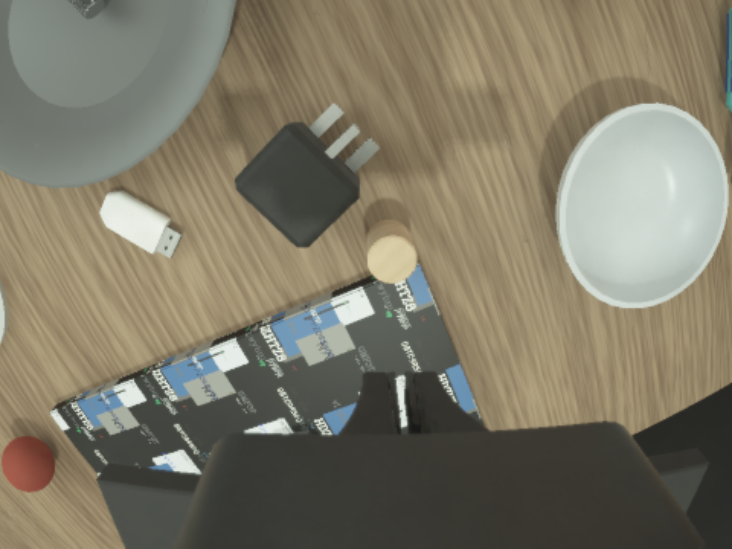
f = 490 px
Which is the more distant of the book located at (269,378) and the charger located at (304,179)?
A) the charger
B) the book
B)
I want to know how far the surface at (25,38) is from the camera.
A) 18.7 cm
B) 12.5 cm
A)
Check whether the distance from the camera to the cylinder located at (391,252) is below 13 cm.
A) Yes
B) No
B)
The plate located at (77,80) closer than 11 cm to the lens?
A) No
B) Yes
A)
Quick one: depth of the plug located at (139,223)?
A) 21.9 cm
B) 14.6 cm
A)
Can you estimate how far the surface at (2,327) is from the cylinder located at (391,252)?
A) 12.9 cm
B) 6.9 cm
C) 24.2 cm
C)
